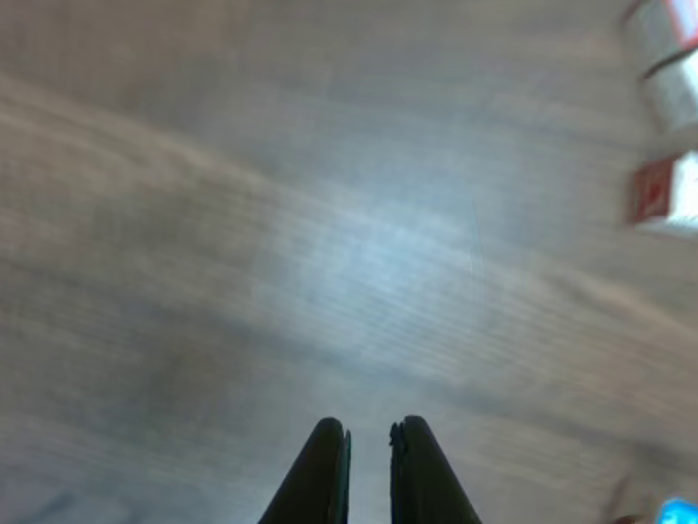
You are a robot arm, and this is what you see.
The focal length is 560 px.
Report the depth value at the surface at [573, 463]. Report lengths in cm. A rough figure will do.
27cm
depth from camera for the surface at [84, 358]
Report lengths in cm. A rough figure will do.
24cm
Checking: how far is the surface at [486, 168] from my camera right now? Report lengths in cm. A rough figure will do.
27cm
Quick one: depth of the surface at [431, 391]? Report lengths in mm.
263mm
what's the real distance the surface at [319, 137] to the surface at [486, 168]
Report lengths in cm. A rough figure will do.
8cm
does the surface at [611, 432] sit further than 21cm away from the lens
Yes
